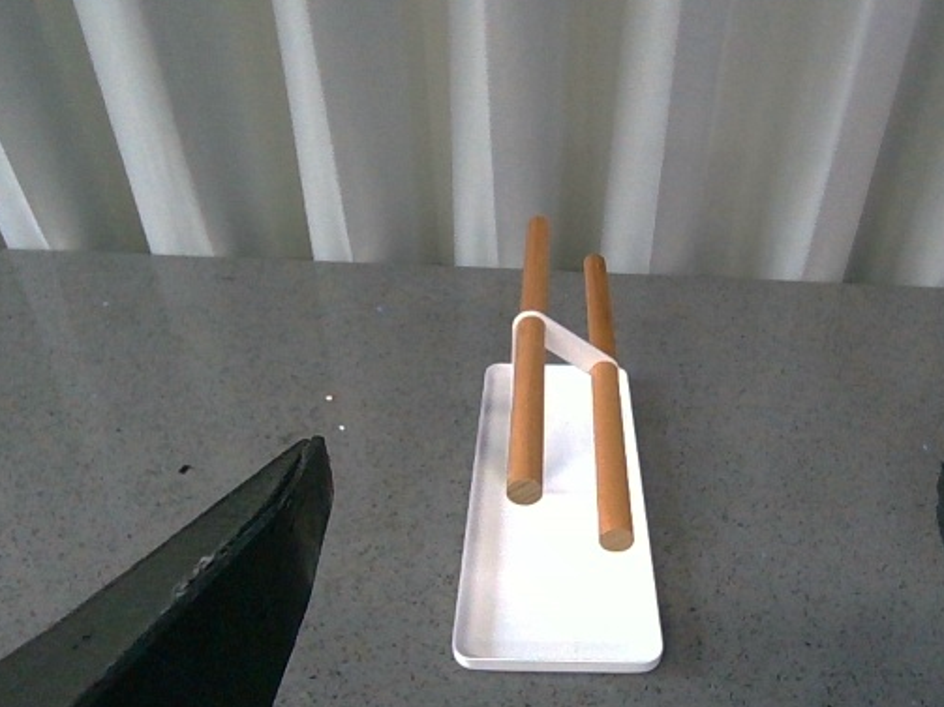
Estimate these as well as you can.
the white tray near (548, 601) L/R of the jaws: Left.
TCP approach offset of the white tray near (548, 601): 19.3 cm.
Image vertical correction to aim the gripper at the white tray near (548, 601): Down.
